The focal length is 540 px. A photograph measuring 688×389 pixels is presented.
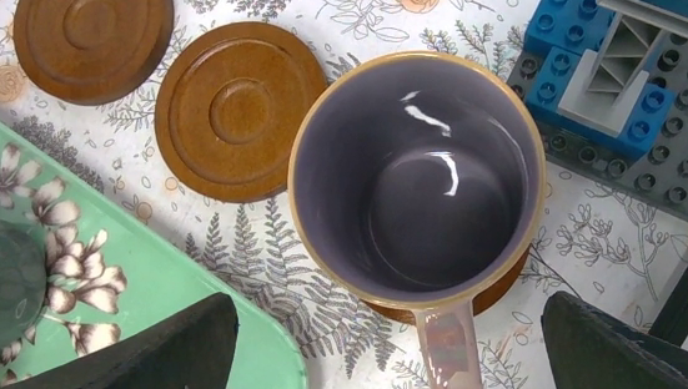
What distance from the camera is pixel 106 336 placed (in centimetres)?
33.2

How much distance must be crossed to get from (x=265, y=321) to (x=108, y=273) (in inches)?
4.43

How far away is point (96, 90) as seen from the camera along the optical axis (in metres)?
0.360

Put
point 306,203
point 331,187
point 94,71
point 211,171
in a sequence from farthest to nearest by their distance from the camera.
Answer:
1. point 94,71
2. point 211,171
3. point 331,187
4. point 306,203

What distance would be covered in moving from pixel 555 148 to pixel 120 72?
0.267 metres

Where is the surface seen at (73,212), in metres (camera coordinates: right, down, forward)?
(-0.169, 0.012, 0.354)

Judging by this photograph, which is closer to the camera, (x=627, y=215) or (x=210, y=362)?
(x=210, y=362)

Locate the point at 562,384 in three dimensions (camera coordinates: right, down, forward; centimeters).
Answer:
(5.5, 4.7, 12.7)

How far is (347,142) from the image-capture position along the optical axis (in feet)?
0.729

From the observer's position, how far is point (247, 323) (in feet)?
1.019

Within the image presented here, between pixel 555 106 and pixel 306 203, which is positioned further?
pixel 555 106

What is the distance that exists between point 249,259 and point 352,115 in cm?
14.5

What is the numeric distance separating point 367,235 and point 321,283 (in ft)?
0.156

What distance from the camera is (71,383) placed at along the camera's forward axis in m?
0.086

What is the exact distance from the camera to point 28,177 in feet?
1.207

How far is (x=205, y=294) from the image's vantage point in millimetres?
320

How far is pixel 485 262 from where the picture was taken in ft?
0.905

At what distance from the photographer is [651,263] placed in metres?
0.264

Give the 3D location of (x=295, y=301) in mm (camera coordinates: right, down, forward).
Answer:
(-27, 61, 310)

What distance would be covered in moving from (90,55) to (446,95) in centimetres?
26.2

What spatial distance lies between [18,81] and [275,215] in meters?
0.210

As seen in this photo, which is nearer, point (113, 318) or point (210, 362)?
point (210, 362)

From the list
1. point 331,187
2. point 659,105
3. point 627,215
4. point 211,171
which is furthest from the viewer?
point 211,171
